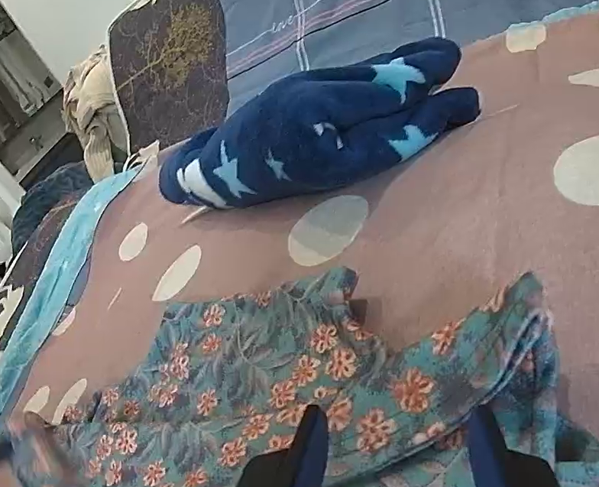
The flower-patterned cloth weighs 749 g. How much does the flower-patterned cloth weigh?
749 g
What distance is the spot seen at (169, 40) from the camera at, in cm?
121.6
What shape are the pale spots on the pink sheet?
Rounded ovals
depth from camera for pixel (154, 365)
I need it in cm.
36.0
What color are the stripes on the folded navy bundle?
The navy bundle has light blue stars on it rather than stripes.
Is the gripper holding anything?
The gripper does not appear to be holding anything, as its fingers are apart over the flower-patterned cloth.
